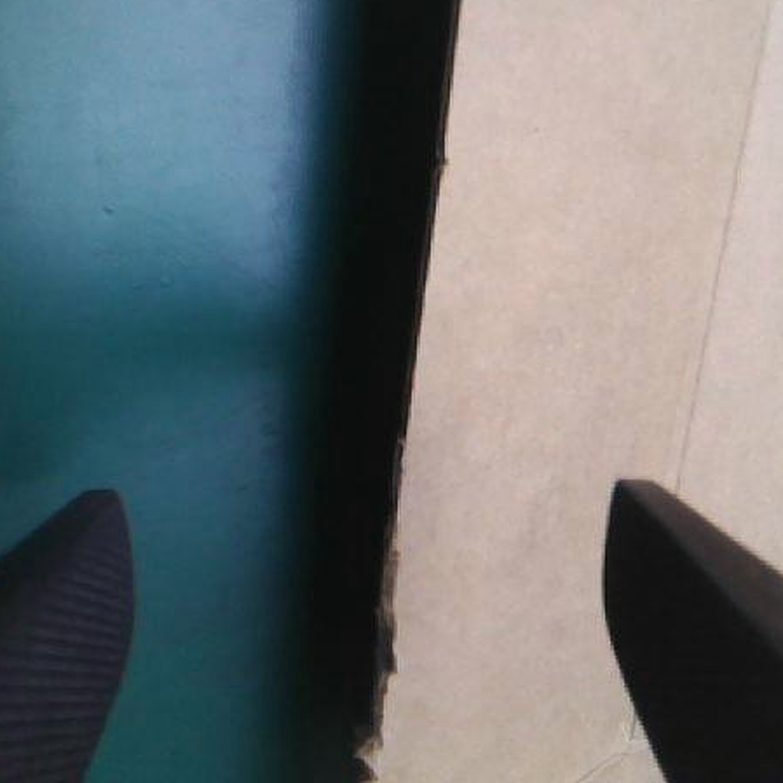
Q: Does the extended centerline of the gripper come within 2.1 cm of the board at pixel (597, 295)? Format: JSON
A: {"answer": false}
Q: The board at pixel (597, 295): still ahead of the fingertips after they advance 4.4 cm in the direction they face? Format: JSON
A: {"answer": true}
